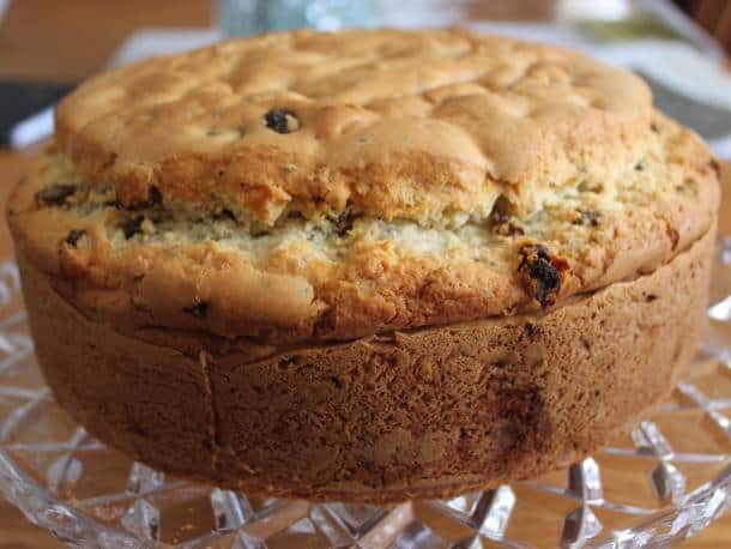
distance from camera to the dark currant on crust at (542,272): 14.6 inches.
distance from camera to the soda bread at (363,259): 14.6 inches.
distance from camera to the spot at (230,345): 14.6 inches.
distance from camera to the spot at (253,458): 15.3 inches.
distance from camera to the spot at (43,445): 17.1 inches.
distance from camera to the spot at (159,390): 15.3 inches.
